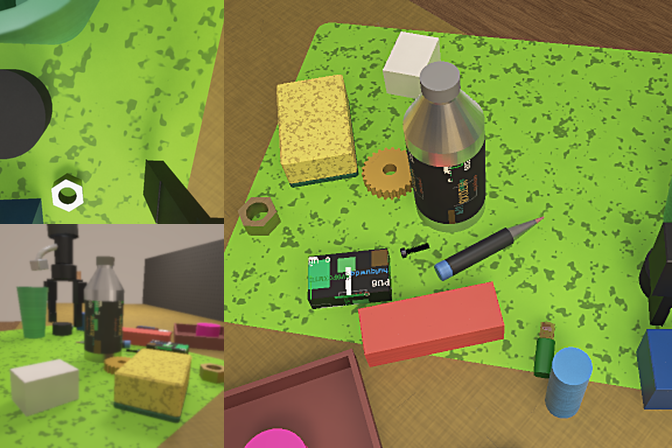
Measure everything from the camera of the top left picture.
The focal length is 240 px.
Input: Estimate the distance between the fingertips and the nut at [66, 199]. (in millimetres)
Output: 26 millimetres.
